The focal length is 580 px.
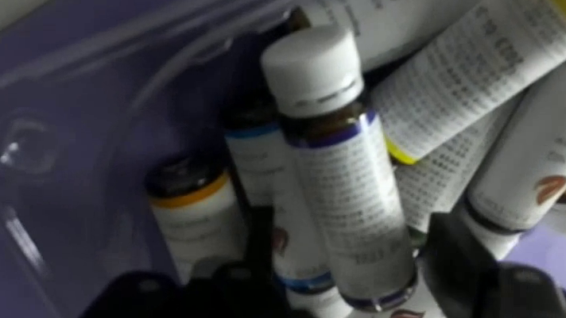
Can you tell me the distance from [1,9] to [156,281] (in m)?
0.09

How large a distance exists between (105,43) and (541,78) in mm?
113

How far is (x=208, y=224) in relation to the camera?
153mm

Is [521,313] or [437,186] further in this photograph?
[437,186]

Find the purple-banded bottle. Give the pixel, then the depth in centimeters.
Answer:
[346,181], 13.8 centimeters

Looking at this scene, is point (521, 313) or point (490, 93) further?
point (490, 93)

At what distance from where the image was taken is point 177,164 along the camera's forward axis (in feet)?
0.53

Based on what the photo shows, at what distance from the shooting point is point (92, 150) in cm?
16.7

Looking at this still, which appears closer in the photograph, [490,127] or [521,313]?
[521,313]

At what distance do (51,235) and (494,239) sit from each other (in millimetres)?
131

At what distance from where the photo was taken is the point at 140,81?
0.16m

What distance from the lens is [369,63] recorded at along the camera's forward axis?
143 millimetres

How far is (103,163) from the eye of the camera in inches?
6.64

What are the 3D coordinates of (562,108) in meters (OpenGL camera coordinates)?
(0.068, 0.012, -0.147)

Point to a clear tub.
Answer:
(25,239)

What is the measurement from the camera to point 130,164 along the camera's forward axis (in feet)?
0.56

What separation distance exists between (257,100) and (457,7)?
0.174 ft

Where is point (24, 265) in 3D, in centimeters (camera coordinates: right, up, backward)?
(-8.0, -3.3, -17.5)

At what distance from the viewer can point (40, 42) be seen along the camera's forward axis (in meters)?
0.15
